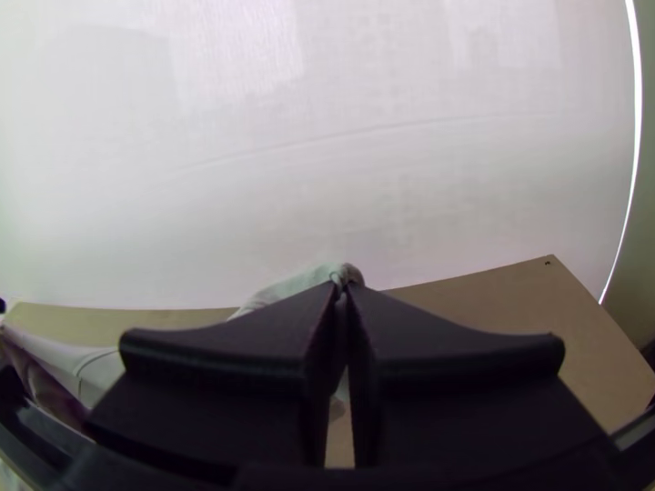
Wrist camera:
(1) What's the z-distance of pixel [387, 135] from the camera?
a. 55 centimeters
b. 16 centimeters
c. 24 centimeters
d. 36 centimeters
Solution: d
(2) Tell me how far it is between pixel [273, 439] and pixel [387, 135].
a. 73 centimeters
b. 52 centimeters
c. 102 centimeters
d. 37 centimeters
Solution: d
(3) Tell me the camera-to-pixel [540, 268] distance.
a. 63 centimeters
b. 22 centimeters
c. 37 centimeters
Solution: c
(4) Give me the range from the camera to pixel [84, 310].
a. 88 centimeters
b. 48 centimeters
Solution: b
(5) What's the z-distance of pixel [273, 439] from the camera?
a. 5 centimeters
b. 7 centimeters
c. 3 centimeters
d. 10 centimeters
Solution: c
